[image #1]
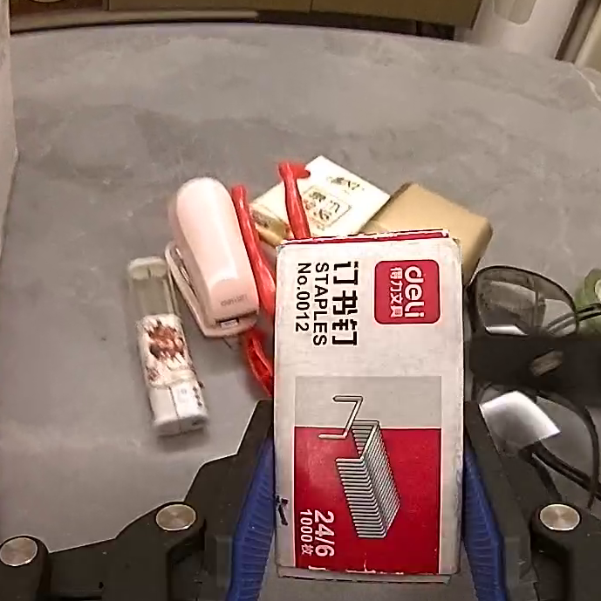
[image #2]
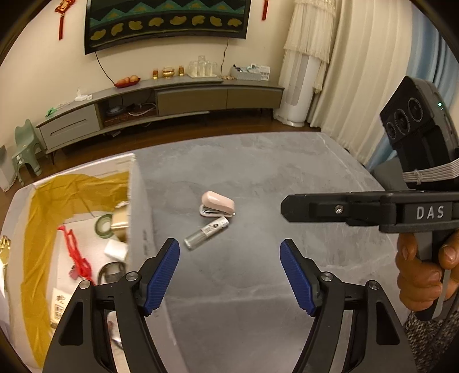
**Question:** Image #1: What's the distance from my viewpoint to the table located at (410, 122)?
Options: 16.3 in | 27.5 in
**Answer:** 16.3 in

